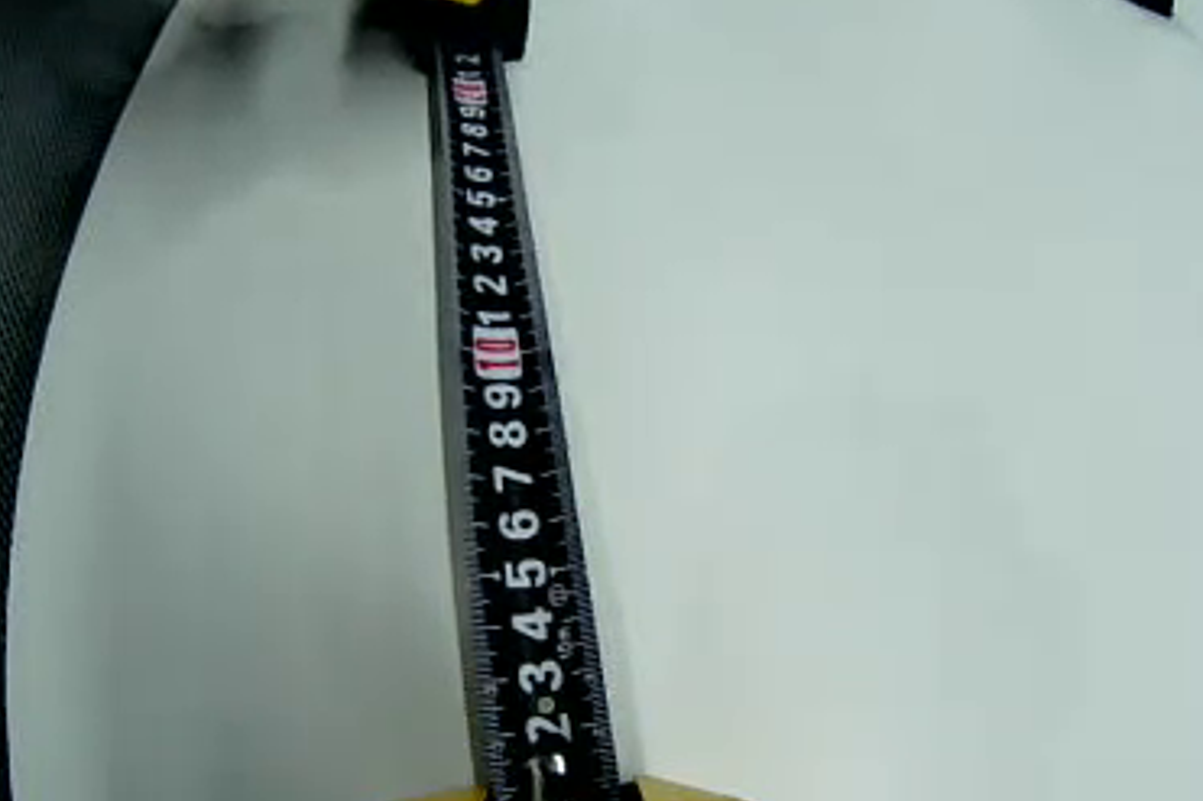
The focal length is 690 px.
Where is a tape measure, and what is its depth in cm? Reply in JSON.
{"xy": [526, 611], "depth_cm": 12.7}
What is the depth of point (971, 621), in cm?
13.3
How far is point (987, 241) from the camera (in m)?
0.171
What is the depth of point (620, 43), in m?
0.209
